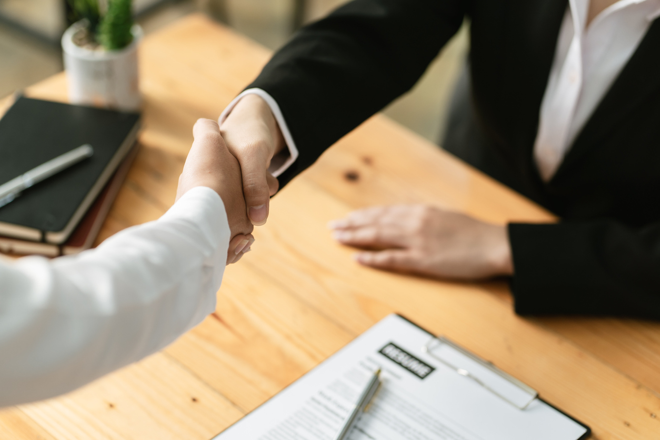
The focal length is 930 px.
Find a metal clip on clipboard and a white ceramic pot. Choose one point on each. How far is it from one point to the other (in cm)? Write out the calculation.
Metal clip on clipboard: pixel (481, 372), depth ≈ 79.5 cm
White ceramic pot: pixel (102, 72), depth ≈ 98.4 cm
Offset in the image plane ≈ 46.6 cm
Depth offset = 98.4 - 79.5 = 18.9 cm
Distance = √(offset in the image plane² + depth offset²) = √(46.6² + 18.9²) = 50.3 cm
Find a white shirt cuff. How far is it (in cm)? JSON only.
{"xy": [280, 122], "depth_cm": 82.8}
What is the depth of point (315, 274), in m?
0.874
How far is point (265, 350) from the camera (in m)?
0.798
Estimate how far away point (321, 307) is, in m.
0.843
